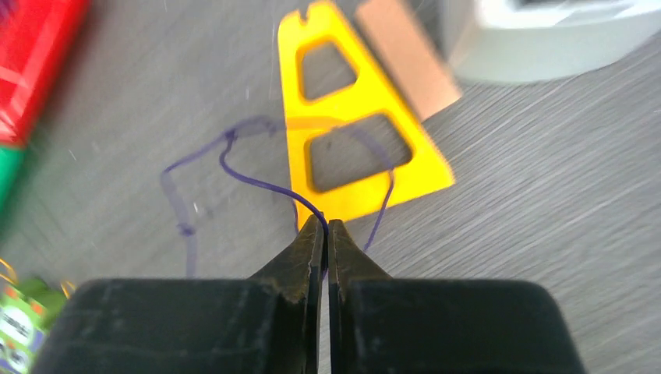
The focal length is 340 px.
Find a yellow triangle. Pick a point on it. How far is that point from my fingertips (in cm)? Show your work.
Where the fingertips would meet: pixel (325, 226), depth: about 14.9 cm
Yellow triangle: pixel (365, 99), depth: about 19.2 cm
Ahead = object depth - fingertip depth = 19.2 - 14.9 = 4.3 cm
Right of the fingertips: about 2.2 cm
Down from the fingertips: about -6.7 cm
Straight-line distance = sqrt(ahead^2 + right^2 + down^2) = sqrt(4.3^2 + 2.2^2 + (-6.7)^2) = 8.3 cm
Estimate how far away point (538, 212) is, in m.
0.194
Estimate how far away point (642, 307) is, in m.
0.188
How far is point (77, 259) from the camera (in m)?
0.259
